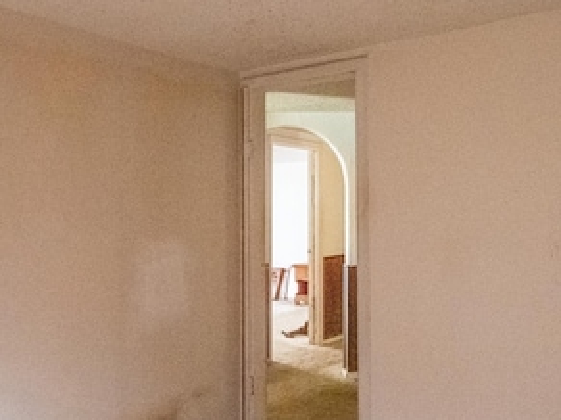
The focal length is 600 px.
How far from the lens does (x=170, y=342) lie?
10.5ft

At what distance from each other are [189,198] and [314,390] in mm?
2222

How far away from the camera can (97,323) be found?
281cm

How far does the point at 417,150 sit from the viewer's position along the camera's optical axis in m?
3.02

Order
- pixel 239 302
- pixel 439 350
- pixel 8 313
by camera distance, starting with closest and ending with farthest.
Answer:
pixel 8 313 → pixel 439 350 → pixel 239 302

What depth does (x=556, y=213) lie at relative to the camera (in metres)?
2.65

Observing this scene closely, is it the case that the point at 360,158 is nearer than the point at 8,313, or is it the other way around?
the point at 8,313

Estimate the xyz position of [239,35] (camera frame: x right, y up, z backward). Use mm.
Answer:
(-206, 849, -2942)

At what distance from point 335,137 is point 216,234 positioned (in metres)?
2.80

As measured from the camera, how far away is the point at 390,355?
3.08 metres

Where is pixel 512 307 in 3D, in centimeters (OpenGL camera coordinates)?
(105, -45, -275)

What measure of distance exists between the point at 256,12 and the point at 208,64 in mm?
888

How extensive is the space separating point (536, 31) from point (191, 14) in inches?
59.9

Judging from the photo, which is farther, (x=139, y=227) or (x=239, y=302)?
(x=239, y=302)

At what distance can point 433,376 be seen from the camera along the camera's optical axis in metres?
2.96

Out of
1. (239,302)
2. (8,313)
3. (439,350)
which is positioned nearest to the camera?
(8,313)

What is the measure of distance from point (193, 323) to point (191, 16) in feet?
5.47

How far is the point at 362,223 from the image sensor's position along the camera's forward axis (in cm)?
319

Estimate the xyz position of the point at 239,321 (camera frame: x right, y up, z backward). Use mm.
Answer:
(-260, -692, -3665)

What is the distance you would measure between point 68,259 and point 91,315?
30 cm

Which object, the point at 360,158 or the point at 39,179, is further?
the point at 360,158

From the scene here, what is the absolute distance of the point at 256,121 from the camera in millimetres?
3674

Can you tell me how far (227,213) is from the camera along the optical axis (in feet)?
11.9
